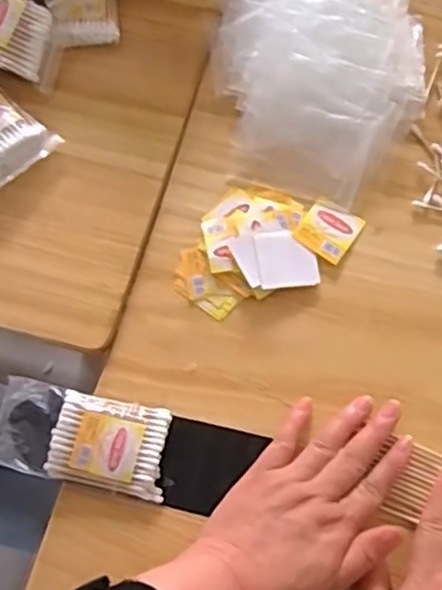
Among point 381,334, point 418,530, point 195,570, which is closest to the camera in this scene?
point 195,570

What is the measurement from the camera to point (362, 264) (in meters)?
0.514

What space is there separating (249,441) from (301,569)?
0.095 metres

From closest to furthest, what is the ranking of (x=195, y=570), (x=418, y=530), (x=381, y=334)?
(x=195, y=570), (x=418, y=530), (x=381, y=334)

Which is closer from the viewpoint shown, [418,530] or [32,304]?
[418,530]

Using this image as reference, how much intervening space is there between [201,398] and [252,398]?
0.036 m

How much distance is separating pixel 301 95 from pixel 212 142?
76 mm

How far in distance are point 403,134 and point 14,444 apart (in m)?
0.357

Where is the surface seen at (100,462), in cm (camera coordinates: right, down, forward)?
(-8.0, 11.2, 46.4)

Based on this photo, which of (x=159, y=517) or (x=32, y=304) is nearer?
(x=159, y=517)

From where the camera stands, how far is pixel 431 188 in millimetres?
531

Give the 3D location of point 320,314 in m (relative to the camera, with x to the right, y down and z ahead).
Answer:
(0.071, 0.014, 0.502)

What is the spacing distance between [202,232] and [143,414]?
14.0 centimetres

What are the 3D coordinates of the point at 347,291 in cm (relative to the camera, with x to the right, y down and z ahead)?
(9.0, -0.2, 50.7)

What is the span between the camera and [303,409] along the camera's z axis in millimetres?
480

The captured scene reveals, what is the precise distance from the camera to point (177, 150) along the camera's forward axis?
544 mm

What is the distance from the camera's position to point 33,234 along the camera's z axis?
0.530 meters

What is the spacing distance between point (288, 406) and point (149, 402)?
0.097 metres

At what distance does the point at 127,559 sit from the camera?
0.462 meters

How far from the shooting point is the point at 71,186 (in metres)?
0.533

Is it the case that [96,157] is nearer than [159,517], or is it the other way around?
[159,517]

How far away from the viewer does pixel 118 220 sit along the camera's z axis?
0.524 metres

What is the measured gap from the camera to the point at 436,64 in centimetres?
55.7
